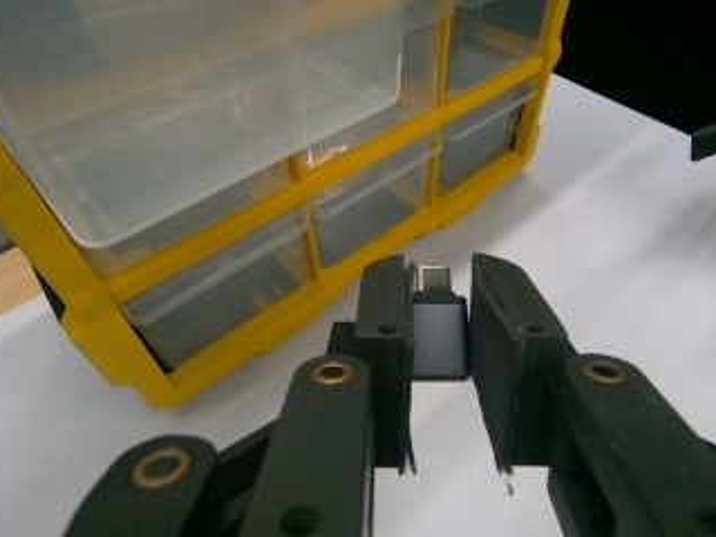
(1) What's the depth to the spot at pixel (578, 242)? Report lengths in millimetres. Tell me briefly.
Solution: The camera is separated from the spot at pixel (578, 242) by 413mm.
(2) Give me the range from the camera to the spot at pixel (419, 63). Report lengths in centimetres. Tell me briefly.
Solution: The range from the camera to the spot at pixel (419, 63) is 30.1cm.
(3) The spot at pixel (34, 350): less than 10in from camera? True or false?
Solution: false
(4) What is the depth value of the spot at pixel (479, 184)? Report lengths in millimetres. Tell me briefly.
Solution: The spot at pixel (479, 184) is at a depth of 431mm.
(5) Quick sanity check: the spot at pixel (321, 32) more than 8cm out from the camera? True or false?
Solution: true
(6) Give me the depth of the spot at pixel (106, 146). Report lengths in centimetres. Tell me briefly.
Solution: Relative to the camera, the spot at pixel (106, 146) sits at a depth of 12.1cm.
